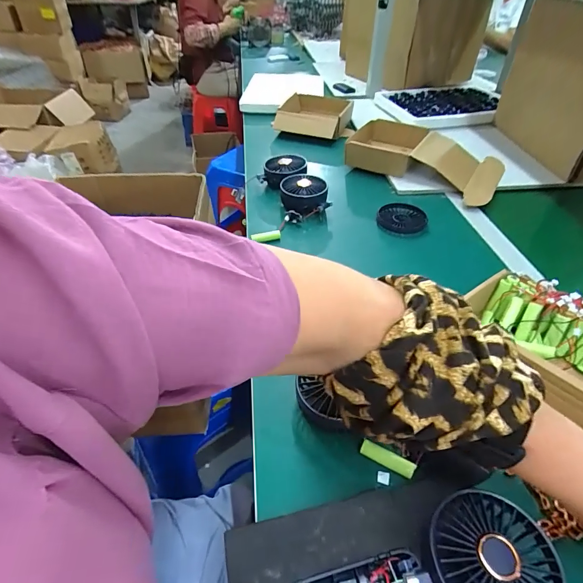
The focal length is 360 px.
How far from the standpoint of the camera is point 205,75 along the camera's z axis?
2.02 meters

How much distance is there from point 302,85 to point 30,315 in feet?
4.60

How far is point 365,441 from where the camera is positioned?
347mm

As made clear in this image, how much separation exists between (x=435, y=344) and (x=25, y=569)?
0.23 m

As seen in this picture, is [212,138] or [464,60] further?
[212,138]

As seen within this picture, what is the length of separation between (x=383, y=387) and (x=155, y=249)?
0.15 meters

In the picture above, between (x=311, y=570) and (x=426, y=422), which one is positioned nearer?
(x=426, y=422)

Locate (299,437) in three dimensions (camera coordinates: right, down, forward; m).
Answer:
(0.009, 0.153, 0.376)

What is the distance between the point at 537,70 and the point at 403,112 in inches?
11.83

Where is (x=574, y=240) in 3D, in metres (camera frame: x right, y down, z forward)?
(0.630, -0.113, 0.802)

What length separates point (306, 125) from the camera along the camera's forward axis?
3.068 feet

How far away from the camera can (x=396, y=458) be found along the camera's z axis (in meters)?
0.34

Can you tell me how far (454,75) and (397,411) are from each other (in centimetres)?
127.7

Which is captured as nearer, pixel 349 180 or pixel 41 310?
pixel 41 310

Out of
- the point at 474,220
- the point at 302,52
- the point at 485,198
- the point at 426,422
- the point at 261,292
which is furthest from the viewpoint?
the point at 302,52

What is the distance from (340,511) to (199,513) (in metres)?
0.30

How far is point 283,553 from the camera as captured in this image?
27.1cm

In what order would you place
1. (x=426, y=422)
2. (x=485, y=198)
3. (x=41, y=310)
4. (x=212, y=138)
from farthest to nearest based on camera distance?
(x=212, y=138) → (x=485, y=198) → (x=426, y=422) → (x=41, y=310)

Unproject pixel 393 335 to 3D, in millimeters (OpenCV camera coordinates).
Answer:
(60, 26, 210)

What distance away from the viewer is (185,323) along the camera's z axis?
172 millimetres

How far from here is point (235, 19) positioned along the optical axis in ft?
6.08

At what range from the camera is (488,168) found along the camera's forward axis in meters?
0.79

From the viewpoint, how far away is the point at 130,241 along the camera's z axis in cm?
15.9
